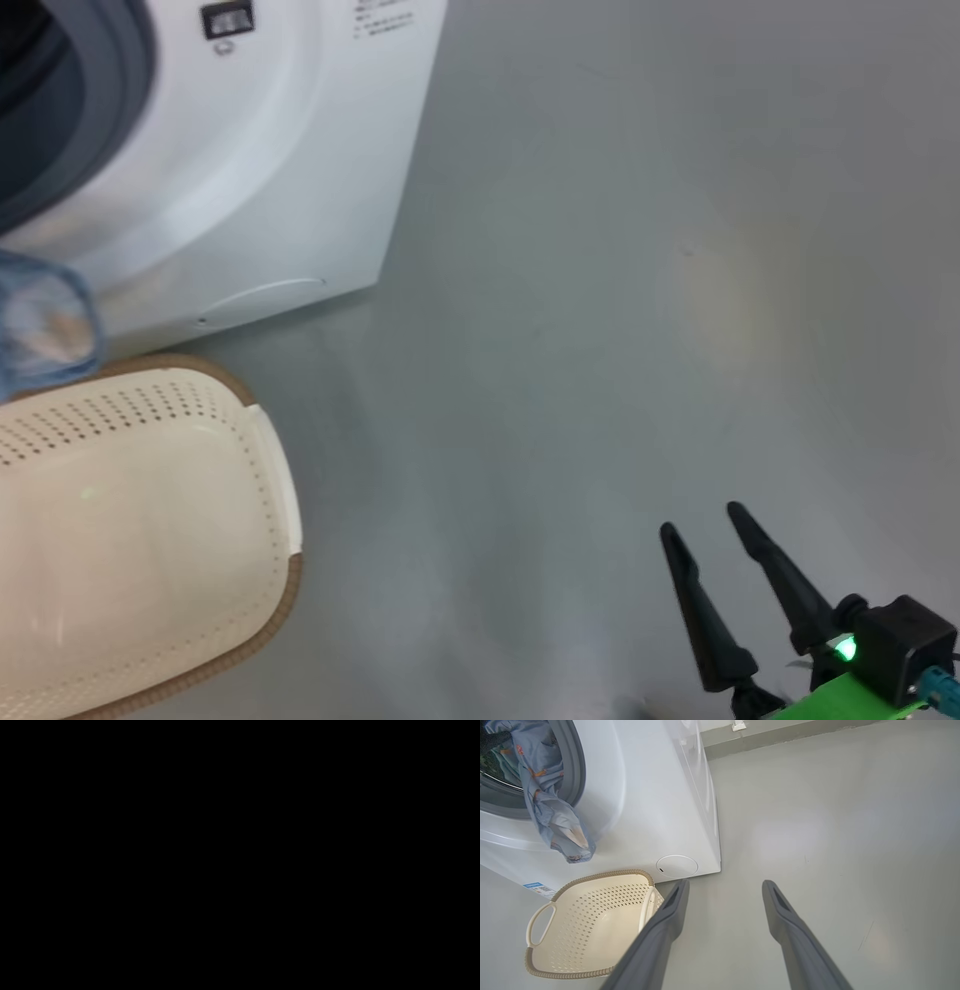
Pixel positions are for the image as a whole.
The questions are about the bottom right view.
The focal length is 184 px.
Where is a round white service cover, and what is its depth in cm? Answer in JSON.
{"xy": [677, 866], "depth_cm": 48.0}
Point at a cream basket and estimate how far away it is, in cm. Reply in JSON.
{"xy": [592, 923], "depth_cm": 50.4}
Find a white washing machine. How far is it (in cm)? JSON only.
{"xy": [649, 806], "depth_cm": 32.6}
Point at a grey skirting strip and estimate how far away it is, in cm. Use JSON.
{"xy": [779, 737], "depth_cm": 85.1}
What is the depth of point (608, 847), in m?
0.399
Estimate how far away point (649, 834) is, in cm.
37.9
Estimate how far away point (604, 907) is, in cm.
52.1
